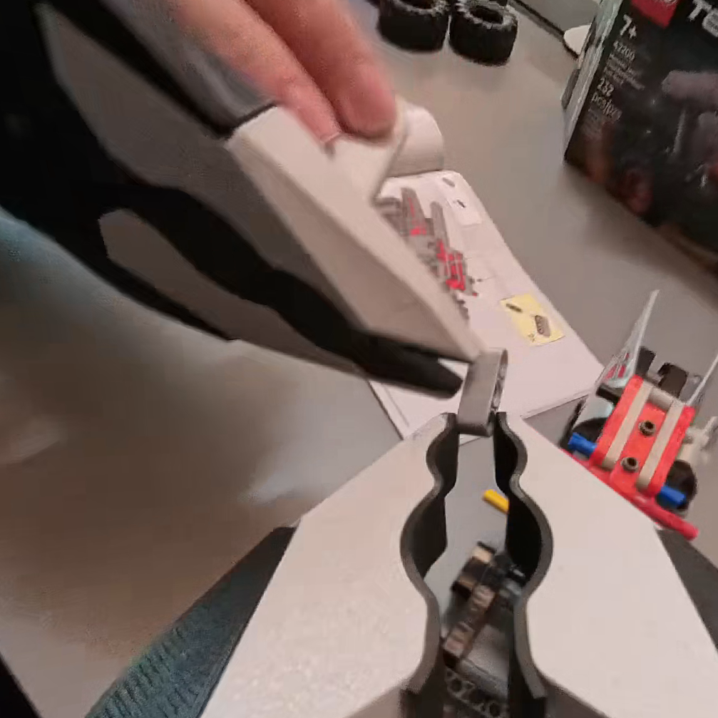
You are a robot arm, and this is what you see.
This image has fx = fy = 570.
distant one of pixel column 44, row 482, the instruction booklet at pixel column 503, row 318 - the instruction booklet at pixel column 503, row 318
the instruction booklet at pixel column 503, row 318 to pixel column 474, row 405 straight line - 20.6 cm
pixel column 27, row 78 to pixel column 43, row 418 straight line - 15.8 cm
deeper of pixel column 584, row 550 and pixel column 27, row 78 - pixel column 27, row 78
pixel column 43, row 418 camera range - 26.8 cm
